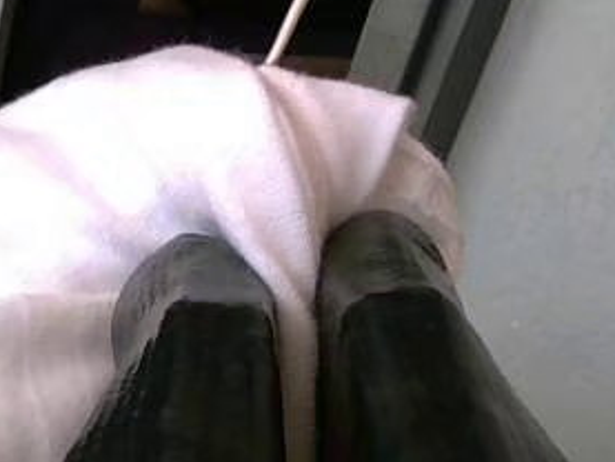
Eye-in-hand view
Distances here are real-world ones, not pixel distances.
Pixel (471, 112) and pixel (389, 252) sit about 647 millimetres from each other.
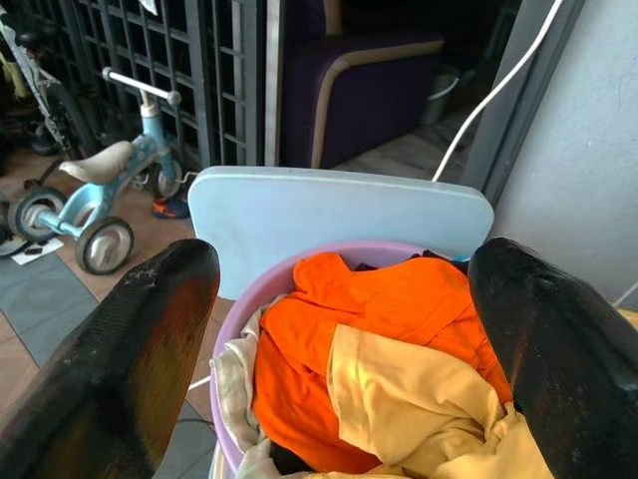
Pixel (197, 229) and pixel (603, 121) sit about 683 millimetres from each other.
